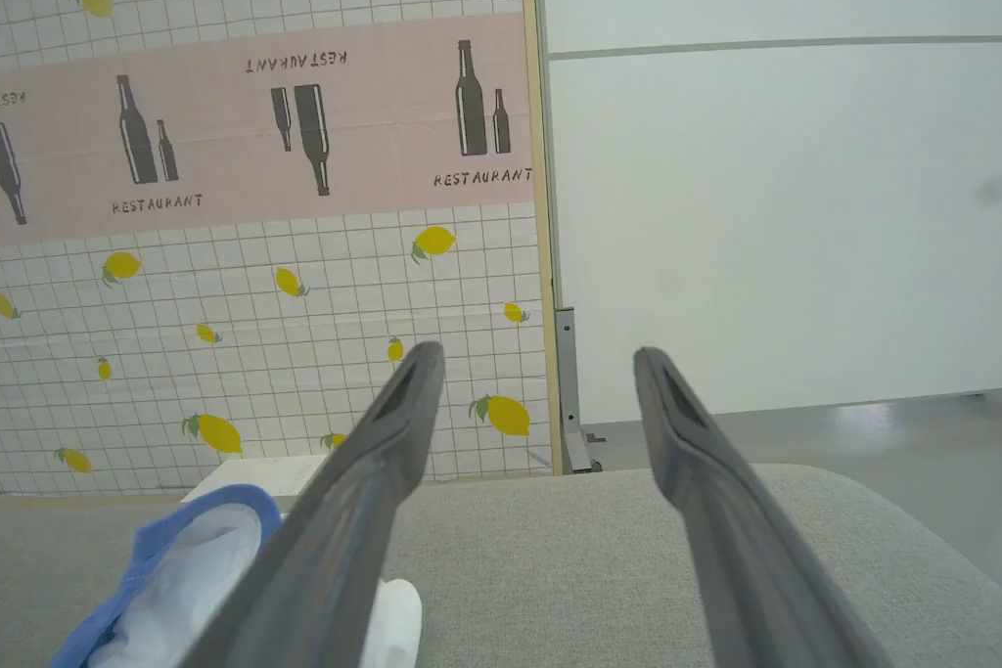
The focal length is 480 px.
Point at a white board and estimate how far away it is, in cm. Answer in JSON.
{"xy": [810, 187], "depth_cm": 100.8}
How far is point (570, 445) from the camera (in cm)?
107.0
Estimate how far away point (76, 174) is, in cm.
82.8
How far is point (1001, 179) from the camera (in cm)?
99.8
